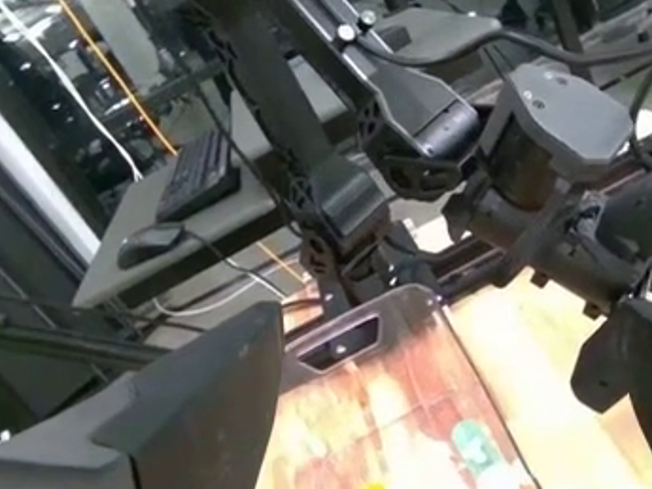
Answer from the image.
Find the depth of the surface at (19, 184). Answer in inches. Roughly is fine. It's about 129 inches away.
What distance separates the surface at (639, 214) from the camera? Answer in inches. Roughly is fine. Estimated at 14 inches.
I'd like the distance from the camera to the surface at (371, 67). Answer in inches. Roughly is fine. The surface at (371, 67) sits about 17 inches away.
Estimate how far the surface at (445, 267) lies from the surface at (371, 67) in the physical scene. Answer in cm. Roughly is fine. ~28 centimeters
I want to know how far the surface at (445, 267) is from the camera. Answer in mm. Roughly 641 millimeters from the viewpoint.
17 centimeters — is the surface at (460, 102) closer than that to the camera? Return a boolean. False
